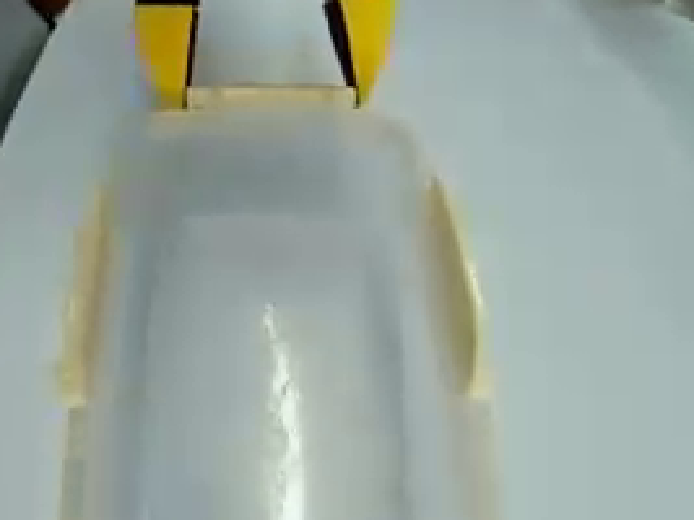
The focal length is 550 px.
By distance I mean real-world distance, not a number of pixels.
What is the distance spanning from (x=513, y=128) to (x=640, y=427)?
0.20 meters

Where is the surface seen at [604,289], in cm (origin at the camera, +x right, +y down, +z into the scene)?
(13.6, 0.9, 27.2)

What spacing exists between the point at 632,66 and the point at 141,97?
1.377 ft

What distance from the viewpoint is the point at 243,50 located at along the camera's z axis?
345 millimetres

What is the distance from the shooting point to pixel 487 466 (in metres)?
0.20

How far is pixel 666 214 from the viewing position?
1.062 feet

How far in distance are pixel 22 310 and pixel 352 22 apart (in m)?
0.18

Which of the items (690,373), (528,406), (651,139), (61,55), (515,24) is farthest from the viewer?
(515,24)

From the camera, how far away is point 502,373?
0.23 m

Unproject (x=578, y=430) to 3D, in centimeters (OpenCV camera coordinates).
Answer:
(10.4, 6.9, 22.1)

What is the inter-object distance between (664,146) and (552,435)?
28.0 cm

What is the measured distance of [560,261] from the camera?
276 mm

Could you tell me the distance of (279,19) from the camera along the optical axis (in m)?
0.38

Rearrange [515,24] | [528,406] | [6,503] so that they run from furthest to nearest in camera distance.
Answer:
[515,24] → [528,406] → [6,503]

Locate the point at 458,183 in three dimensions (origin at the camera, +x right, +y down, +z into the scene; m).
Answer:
(0.061, -0.043, 0.296)

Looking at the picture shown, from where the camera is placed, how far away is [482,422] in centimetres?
21.4

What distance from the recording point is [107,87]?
1.026 feet

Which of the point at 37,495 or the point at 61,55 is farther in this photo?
the point at 61,55

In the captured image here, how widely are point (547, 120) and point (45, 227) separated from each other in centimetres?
31.0

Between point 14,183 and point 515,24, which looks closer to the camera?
point 14,183

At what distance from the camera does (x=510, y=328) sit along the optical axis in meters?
0.24

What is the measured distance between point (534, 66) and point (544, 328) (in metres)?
0.24

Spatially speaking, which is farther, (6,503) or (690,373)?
(690,373)
